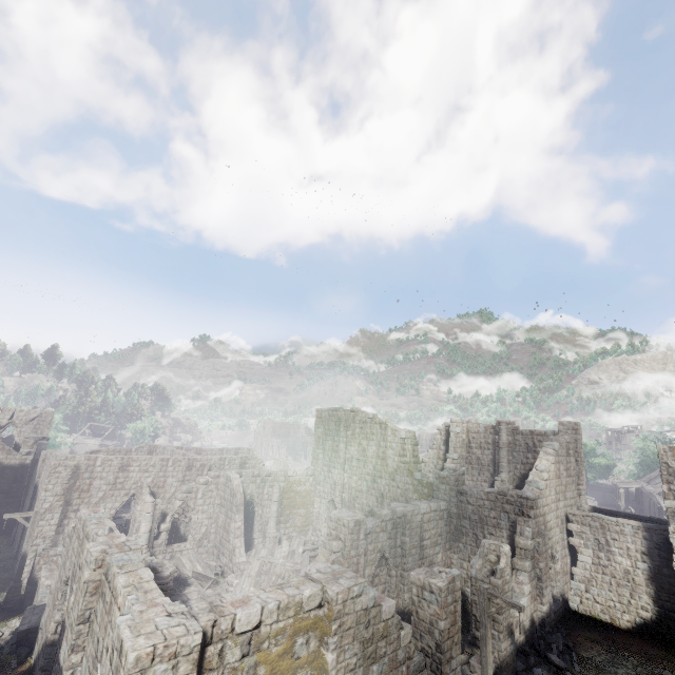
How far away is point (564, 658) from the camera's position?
16062 millimetres

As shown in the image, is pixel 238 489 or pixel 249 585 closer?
pixel 249 585

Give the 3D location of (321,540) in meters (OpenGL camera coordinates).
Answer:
(-1.49, -18.53, -30.80)

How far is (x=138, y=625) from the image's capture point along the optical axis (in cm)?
662

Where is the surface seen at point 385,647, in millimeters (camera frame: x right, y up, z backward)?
(1452, -9365, -10211)

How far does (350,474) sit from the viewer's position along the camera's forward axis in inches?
1161

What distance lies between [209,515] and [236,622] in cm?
2098

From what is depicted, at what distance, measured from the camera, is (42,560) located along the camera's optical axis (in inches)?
749

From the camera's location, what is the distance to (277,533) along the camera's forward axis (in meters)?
28.4

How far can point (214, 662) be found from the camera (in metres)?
6.99

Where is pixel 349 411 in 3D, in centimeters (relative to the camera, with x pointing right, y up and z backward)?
(115, -703, -3189)

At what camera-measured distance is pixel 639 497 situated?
1832 inches

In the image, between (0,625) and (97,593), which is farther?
(0,625)

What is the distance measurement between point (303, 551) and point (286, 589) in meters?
18.1

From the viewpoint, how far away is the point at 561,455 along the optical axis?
23.8 metres

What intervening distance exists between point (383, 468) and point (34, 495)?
87.0ft

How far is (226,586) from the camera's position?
2088cm

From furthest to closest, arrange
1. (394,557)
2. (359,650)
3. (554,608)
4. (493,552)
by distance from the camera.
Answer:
(554,608)
(394,557)
(493,552)
(359,650)

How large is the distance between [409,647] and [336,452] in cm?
2109

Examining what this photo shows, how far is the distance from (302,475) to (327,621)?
2379 centimetres

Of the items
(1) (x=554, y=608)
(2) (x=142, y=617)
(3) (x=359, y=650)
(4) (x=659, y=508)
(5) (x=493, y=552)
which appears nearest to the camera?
(2) (x=142, y=617)

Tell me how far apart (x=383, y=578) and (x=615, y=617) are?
570 inches

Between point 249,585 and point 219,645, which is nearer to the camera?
point 219,645
